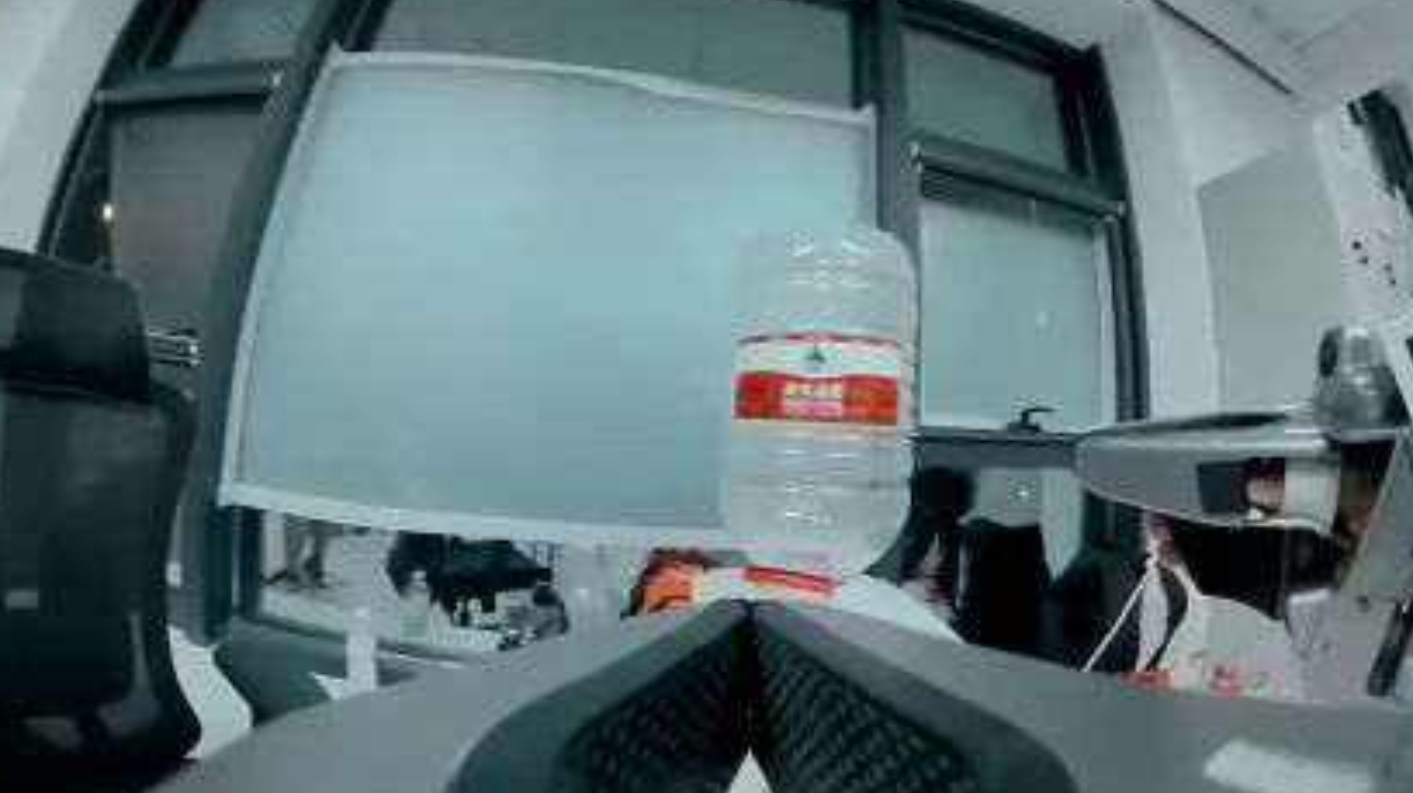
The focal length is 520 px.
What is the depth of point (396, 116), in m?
1.162
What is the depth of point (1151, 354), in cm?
138.0
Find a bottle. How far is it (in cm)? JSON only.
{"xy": [819, 455], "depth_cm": 55.5}
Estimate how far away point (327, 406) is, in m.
1.046
